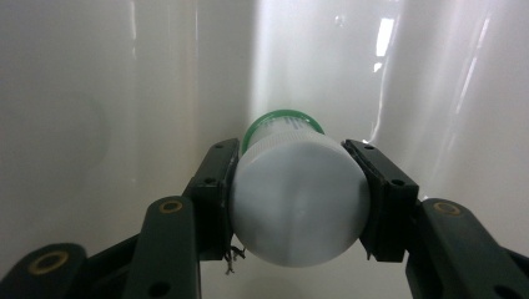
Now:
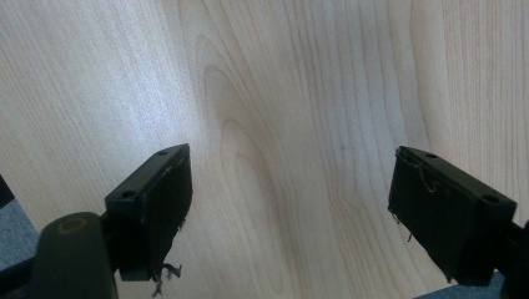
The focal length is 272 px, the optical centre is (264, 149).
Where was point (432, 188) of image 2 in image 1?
on the gripper
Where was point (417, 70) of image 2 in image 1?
out of view
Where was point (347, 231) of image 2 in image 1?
out of view
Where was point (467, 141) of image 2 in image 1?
out of view
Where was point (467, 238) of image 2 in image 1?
on the gripper
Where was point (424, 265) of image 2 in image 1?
out of view
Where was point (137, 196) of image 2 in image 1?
on the gripper
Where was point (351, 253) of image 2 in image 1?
out of view
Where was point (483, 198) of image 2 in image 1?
on the gripper
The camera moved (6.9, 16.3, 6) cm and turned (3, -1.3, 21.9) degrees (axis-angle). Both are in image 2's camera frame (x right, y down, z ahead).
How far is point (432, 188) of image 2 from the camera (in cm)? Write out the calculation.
Same point in image 1: it moves with the camera, so can't triangulate
Depth ≈ 7.8 cm
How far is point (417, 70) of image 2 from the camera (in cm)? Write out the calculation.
Same point in image 1: out of view, so can't triangulate
Depth ≈ 15.6 cm
